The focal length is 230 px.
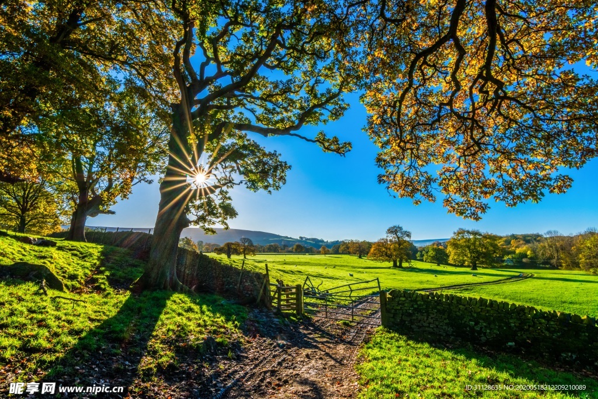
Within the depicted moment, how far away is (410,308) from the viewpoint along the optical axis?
11672 millimetres

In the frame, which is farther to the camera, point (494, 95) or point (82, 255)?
point (82, 255)

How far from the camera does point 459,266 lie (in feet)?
234

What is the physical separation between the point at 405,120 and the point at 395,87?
191 cm

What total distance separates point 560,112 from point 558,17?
2886 mm

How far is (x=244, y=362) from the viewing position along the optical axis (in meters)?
7.42

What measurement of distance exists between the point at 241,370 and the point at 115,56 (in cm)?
1734

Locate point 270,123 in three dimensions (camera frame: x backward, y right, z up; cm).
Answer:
(-1670, -206, 540)

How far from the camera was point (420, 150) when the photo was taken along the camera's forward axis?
34.2 ft

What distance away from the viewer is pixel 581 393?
6.29m

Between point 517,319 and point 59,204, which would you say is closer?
point 517,319

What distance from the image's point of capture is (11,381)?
4.16 meters

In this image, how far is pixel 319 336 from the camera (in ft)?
35.5

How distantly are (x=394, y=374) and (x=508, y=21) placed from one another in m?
12.7

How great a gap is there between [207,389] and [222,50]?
17289 mm

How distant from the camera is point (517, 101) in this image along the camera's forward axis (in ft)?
23.3

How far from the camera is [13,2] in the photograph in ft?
28.8

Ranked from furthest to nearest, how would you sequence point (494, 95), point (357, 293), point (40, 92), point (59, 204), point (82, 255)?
1. point (59, 204)
2. point (357, 293)
3. point (82, 255)
4. point (40, 92)
5. point (494, 95)

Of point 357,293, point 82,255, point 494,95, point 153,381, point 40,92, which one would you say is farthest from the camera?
point 357,293

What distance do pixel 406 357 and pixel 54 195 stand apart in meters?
47.4

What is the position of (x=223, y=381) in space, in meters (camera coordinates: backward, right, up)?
(-6.18, -1.98, -4.78)

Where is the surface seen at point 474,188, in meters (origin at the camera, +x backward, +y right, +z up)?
(-9.74, 7.28, 0.46)

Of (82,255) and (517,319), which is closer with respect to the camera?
(517,319)
